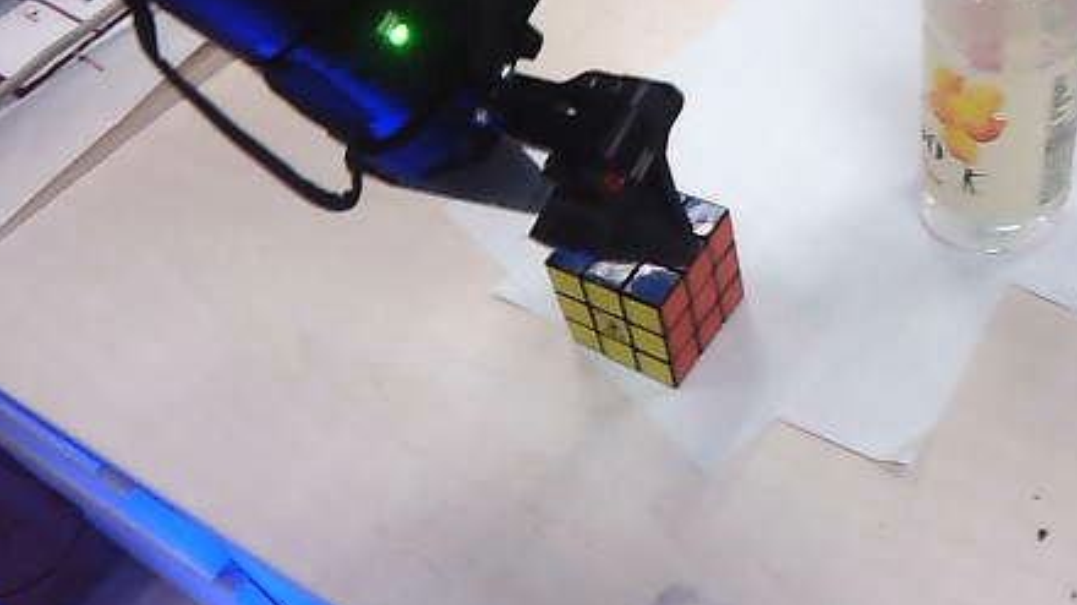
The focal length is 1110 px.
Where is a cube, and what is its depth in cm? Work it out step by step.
Pixel: (640, 312)
Endpoints: (575, 337), (738, 263)
Span in pixels = √((738 - 575)² + (337 - 263)²) = 179 px
Physical span ≈ 7.8 cm
Distance from the camera = focal length × physical span / span in pixels = 1110 × 7.8 / 179 = 48.4 cm
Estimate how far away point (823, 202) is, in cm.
52.9
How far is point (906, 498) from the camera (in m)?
0.426
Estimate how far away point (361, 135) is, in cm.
33.6
